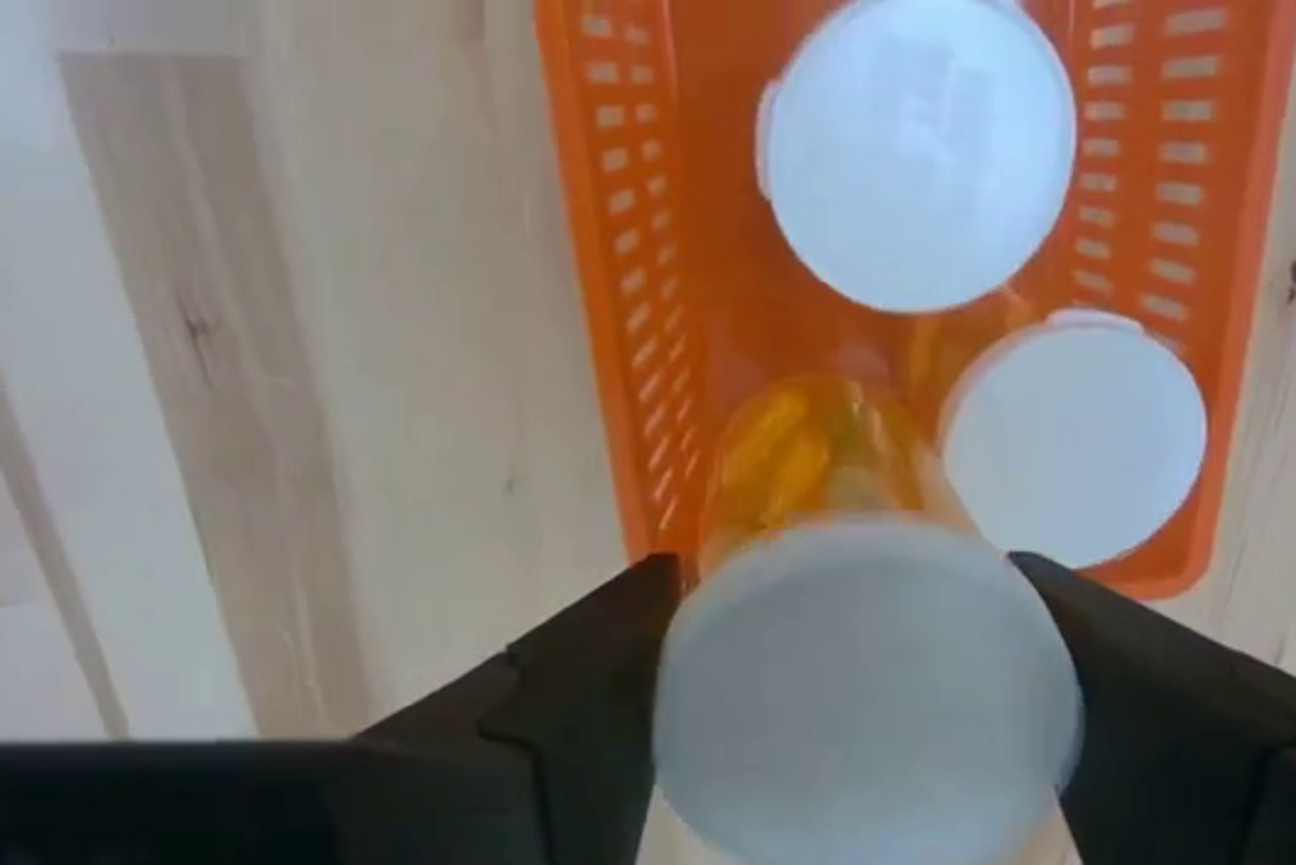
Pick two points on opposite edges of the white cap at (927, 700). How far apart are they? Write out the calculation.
True size ≈ 4.2 cm
Endpoints: (657, 700), (1079, 700)
Size in pixels = 1079 − 657 = 422 px
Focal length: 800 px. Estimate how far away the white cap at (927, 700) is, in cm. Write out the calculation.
Depth = focal length × true size ÷ size in pixels = 800 × 4.2 ÷ 422 = 8.0 cm
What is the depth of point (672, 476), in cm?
16.5
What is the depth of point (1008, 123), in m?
0.111
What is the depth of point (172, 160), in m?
0.173
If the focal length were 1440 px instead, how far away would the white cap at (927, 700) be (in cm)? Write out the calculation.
Depth = focal length × true size ÷ size in pixels = 1440 × 4.2 ÷ 422 = 14.3 cm
